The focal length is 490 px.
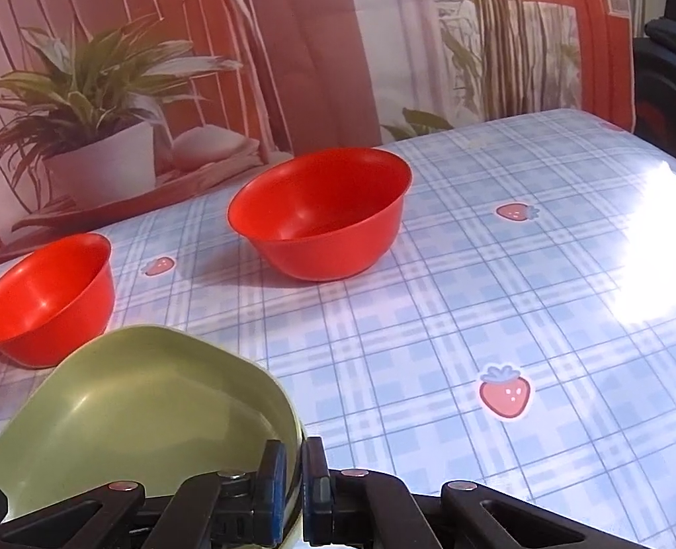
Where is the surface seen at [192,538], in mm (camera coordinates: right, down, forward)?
(-21, 39, 64)

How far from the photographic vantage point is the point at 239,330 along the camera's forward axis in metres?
0.294

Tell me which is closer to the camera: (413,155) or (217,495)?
(217,495)

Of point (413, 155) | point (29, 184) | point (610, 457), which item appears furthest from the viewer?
point (29, 184)

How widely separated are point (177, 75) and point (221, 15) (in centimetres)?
8.5

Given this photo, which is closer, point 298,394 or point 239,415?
point 239,415

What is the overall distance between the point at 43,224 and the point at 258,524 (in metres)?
0.624

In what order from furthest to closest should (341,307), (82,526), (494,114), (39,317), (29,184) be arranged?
(494,114) → (29,184) → (39,317) → (341,307) → (82,526)

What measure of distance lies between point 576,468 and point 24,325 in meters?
0.371

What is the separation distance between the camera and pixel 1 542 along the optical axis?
54 millimetres

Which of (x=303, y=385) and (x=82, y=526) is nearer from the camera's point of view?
(x=82, y=526)

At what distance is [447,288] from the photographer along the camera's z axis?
28.8 centimetres

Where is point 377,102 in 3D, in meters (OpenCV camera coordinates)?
(0.050, -0.211, 0.580)

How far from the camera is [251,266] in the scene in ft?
1.140

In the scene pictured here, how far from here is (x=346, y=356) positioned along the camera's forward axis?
10.23 inches

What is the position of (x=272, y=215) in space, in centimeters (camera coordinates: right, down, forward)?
(-4.5, -4.1, 34.2)

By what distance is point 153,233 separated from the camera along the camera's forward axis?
430 mm

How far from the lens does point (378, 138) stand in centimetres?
61.0

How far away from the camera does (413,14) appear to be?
52.0cm

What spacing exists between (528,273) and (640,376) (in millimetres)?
97

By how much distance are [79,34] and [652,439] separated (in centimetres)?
60.5

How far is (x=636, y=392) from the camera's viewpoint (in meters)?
0.202

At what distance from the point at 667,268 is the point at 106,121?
56.3 centimetres
